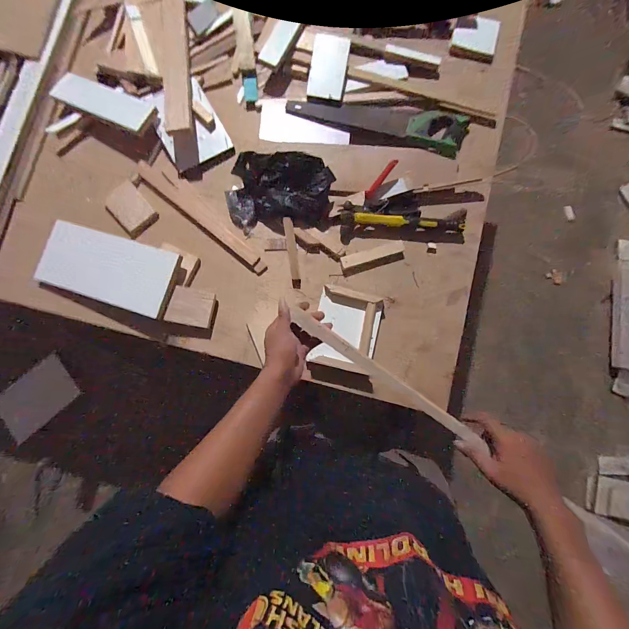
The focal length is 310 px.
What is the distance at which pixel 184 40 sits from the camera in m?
0.736

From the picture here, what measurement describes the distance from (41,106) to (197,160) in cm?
37.3

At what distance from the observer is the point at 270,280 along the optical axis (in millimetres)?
717

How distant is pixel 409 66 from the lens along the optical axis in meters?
0.754

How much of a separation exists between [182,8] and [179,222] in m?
0.525

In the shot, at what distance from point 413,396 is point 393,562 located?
0.400m

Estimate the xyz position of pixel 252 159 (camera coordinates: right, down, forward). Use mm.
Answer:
(-142, -353, 710)

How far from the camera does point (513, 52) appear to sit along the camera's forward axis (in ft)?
2.548

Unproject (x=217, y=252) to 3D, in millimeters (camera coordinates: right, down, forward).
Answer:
(-223, -142, 717)

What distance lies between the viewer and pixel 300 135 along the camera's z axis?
72.3 centimetres

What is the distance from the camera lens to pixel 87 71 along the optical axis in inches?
29.37

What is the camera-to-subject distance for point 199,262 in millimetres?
704

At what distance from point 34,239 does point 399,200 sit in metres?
0.842

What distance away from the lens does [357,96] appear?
745 mm

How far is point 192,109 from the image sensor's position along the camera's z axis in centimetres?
71.8

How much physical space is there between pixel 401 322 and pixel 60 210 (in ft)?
2.756

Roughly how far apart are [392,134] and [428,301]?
15.92 inches

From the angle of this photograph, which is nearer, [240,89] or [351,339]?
[351,339]

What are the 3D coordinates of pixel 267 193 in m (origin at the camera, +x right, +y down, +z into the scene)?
(-0.108, -0.278, 0.713)
